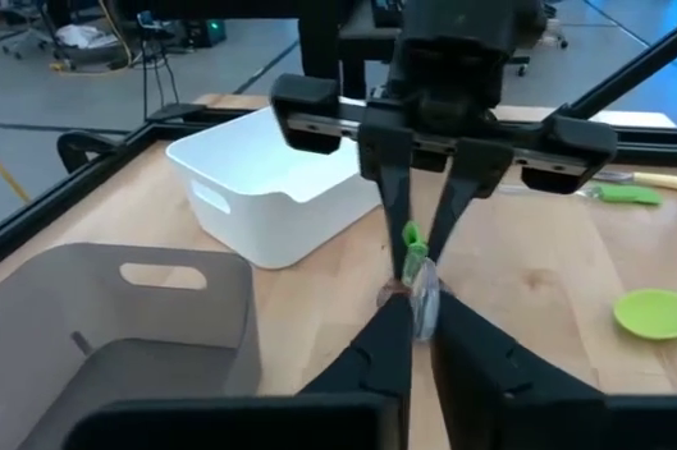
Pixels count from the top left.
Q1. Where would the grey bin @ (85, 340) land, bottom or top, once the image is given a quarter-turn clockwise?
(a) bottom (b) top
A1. (b)

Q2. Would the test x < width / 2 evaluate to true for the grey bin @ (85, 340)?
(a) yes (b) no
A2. (a)

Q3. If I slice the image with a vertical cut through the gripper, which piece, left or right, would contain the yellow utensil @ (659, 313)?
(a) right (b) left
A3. (a)

